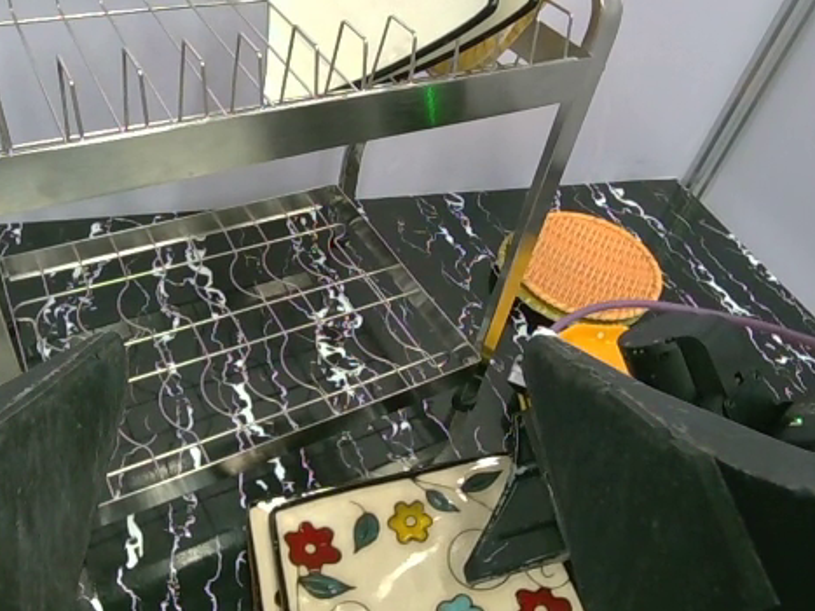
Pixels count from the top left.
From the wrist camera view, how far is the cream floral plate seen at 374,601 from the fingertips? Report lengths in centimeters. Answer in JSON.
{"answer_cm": 42.1}
